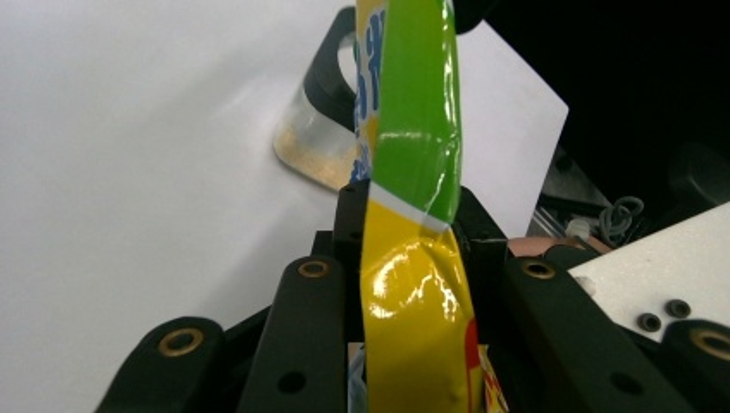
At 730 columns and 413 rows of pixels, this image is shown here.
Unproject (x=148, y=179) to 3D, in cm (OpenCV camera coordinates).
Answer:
(-11.9, -1.4, 20.5)

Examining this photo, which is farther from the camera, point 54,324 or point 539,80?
point 539,80

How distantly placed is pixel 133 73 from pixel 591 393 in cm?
26.3

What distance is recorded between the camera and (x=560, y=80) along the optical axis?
1.19 metres

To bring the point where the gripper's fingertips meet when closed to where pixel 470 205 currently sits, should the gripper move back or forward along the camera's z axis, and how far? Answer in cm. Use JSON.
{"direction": "back", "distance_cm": 1.8}

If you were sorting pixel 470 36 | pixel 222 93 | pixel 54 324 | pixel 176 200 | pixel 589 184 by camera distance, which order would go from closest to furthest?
1. pixel 54 324
2. pixel 176 200
3. pixel 222 93
4. pixel 470 36
5. pixel 589 184

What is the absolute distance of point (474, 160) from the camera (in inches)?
13.27

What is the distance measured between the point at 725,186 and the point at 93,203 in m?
0.50

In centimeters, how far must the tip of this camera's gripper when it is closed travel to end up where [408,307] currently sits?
4.8

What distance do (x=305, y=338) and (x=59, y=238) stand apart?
7.14 inches

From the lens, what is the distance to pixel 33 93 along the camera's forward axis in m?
0.19

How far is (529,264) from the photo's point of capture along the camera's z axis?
0.254ft

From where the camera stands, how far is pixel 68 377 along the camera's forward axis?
0.16 meters

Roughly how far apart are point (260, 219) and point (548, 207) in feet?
4.56

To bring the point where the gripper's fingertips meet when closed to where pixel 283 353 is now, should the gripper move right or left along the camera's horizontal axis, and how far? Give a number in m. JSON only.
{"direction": "left", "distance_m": 0.023}

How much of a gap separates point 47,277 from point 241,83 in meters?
0.16

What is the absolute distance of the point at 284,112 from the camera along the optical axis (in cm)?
25.1

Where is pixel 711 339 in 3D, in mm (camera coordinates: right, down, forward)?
(59, 23, 62)

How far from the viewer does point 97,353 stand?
169 millimetres

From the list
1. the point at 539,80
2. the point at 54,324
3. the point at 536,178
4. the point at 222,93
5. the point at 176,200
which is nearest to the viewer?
the point at 54,324

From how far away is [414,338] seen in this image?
6.5 cm

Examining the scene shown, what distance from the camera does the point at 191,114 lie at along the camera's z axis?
0.23 metres

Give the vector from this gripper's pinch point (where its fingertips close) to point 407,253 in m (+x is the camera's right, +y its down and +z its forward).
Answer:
(-0.003, 0.002, -0.043)

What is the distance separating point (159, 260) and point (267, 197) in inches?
2.78

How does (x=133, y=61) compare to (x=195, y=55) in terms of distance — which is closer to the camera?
(x=133, y=61)

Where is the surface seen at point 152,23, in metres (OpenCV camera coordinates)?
(-0.137, -0.118, 0.239)

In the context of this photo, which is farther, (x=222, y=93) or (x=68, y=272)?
(x=222, y=93)
